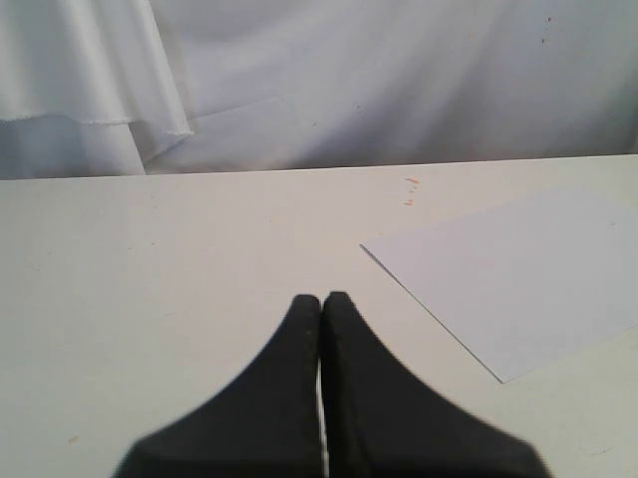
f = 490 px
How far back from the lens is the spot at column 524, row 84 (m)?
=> 0.77 m
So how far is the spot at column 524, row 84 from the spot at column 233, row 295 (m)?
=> 0.58 m
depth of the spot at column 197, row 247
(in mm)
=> 526 mm
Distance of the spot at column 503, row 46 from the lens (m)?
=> 0.74 m
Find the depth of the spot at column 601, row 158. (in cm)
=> 65 cm
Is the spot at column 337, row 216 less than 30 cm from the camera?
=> no
